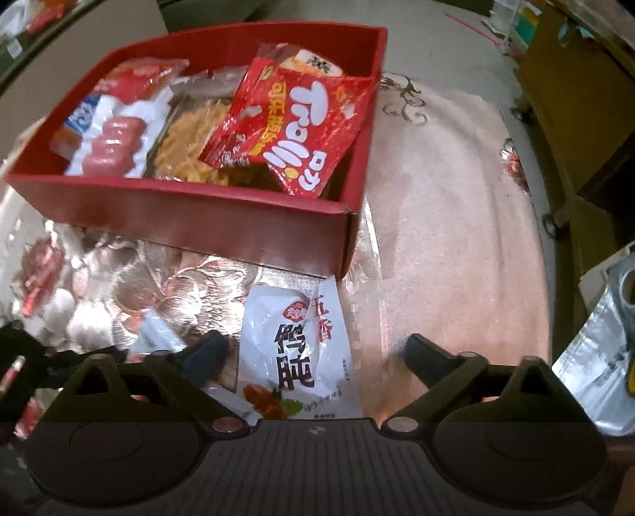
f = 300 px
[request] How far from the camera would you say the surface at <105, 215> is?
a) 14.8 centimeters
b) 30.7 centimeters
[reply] a) 14.8 centimeters
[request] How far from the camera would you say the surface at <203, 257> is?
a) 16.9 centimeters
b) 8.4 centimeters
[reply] a) 16.9 centimeters
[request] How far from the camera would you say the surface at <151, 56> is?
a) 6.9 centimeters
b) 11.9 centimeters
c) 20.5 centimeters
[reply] c) 20.5 centimeters
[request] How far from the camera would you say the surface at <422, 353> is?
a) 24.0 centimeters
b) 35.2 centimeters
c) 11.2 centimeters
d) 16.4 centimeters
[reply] c) 11.2 centimeters
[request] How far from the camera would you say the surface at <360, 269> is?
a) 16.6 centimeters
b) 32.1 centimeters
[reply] a) 16.6 centimeters
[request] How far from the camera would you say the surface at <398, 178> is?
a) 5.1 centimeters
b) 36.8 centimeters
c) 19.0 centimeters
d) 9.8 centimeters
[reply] c) 19.0 centimeters
